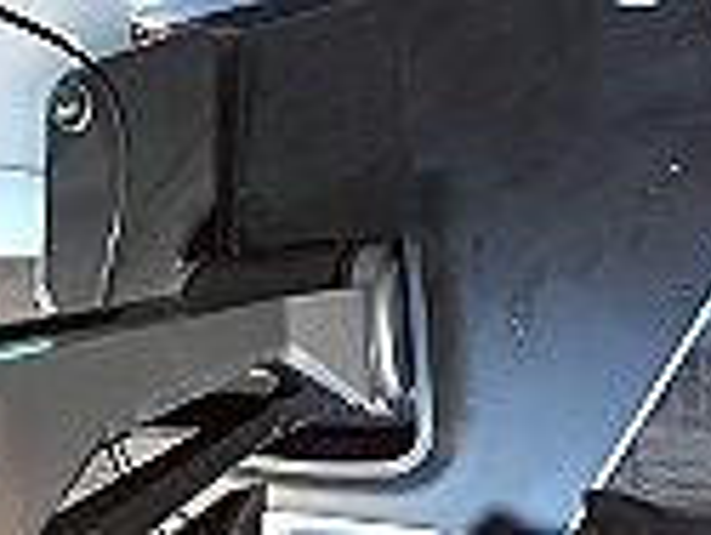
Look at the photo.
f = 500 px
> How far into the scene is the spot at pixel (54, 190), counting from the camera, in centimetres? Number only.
55
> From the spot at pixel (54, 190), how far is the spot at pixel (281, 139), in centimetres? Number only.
28
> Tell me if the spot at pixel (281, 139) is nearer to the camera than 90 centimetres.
yes
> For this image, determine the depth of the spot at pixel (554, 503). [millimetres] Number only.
367
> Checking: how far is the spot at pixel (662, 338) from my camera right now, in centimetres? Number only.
35
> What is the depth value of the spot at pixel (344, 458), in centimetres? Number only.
41
